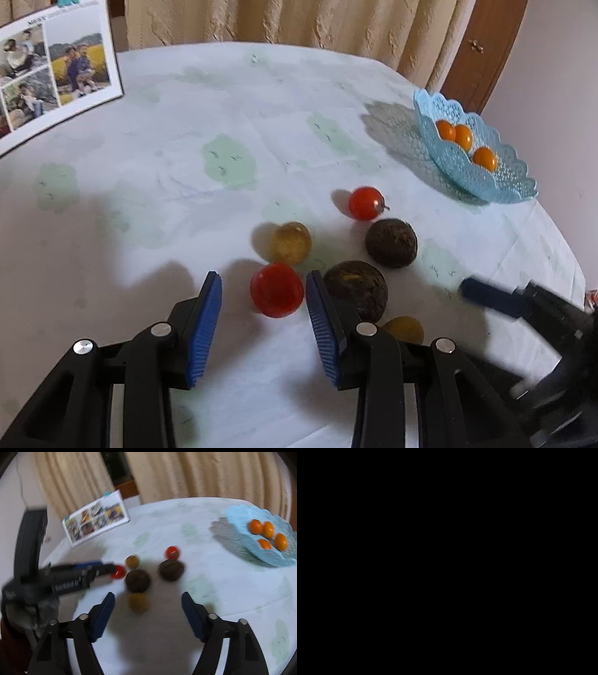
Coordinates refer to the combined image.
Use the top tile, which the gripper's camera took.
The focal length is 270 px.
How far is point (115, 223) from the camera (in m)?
0.165
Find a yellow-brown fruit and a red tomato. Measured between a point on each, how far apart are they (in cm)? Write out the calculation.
Yellow-brown fruit: at (291, 242), depth ≈ 15.4 cm
Red tomato: at (276, 289), depth ≈ 12.9 cm
Offset in the image plane ≈ 2.2 cm
Depth offset = 15.4 − 12.9 = 2.5 cm
Total distance = √(offset in the image plane² + depth offset²) = √(2.2² + 2.5²) = 3.3 cm
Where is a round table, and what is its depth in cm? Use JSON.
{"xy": [179, 131], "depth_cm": 24.0}
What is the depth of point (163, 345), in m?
0.069
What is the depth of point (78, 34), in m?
0.198
